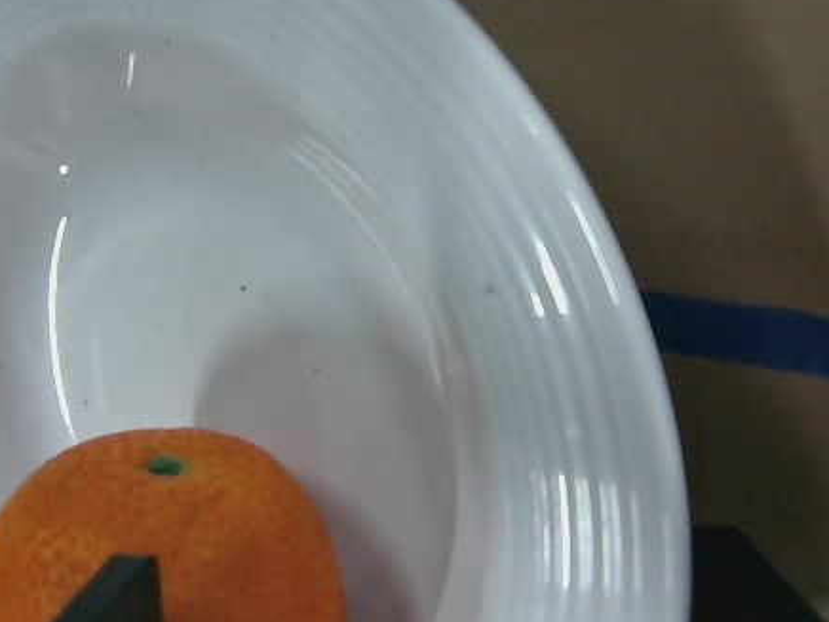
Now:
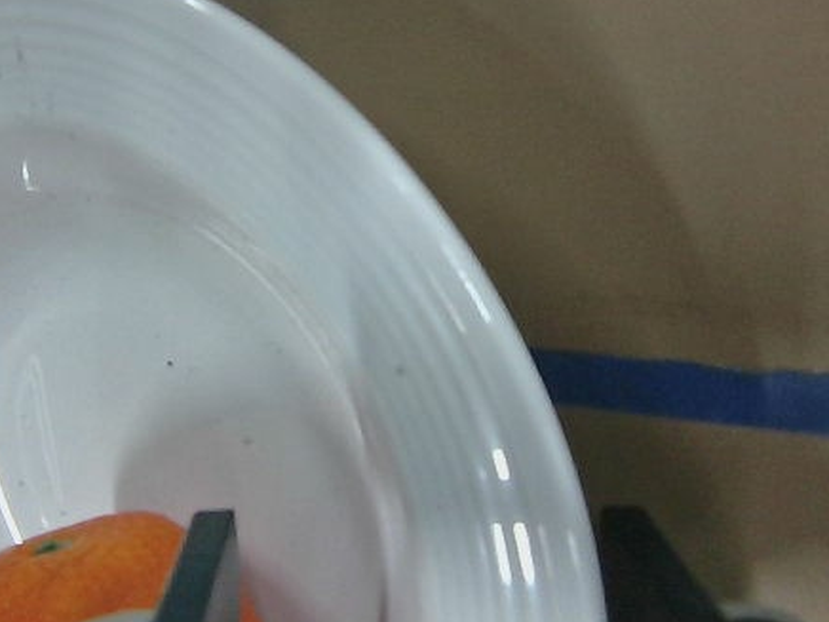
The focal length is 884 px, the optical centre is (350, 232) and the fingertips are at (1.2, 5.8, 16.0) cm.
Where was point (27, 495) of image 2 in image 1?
[91, 415]
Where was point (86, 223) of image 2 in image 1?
[172, 138]
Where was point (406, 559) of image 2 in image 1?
[477, 486]
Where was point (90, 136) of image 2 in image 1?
[186, 43]
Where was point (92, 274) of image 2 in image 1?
[173, 192]
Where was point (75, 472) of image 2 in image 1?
[140, 395]
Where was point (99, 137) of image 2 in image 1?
[195, 45]
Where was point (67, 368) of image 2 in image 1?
[141, 286]
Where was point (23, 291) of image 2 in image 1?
[104, 206]
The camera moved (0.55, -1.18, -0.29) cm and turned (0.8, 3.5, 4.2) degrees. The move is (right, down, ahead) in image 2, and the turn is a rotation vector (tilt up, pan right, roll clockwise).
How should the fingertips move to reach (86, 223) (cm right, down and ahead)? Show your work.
In image 1: (172, 138)
Lens distortion: small
Without the rotation = (172, 138) rotated by (-0.8, -3.5, -4.2) degrees = (109, 165)
Disparity in y = 165 - 223 = -58 px
Pixels from centre = 165 - 232 = -67 px
Depth = (focal length · move down - pixels from centre · move ahead) / disparity = (884 · (-1.18) - (-67) · (-0.29)) / (-58) = (-1043.12 - 19.43) / (-58) = -1062.55 / (-58) = 18.3 cm
Right of the camera = (x - centre x) · depth / focal length = (86 - 350) · 18.3 / 884 = -5.5 cm
Down from the camera = (y - centre y) · depth / focal length = (223 - 232) · 18.3 / 884 = -0.2 cm
From the fingertips = (right, down, depth) - fingertips = (-5.5, -0.2, 18.3) - (1.2, 5.8, 16.0) = (-6.7, -6.0, 2.3) cm
Between the fingers? no
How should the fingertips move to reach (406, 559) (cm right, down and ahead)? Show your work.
In image 1: (477, 486)
Lens distortion: small
Without the rotation = (477, 486) rotated by (-0.8, -3.5, -4.2) degrees = (441, 489)
Disparity in y = 489 - 559 = -70 px
Pixels from centre = 489 - 232 = 257 px
Depth = (focal length · move down - pixels from centre · move ahead) / disparity = (884 · (-1.18) - 257 · (-0.29)) / (-70) = (-1043.12 - (-74.53)) / (-70) = -968.59 / (-70) = 13.8 cm
Right of the camera = (x - centre x) · depth / focal length = (406 - 350) · 13.8 / 884 = 0.9 cm
Down from the camera = (y - centre y) · depth / focal length = (559 - 232) · 13.8 / 884 = 5.1 cm
From the fingertips = (right, down, depth) - fingertips = (0.9, 5.1, 13.8) - (1.2, 5.8, 16.0) = (-0.3, -0.7, -2.2) cm
Between the fingers? yes
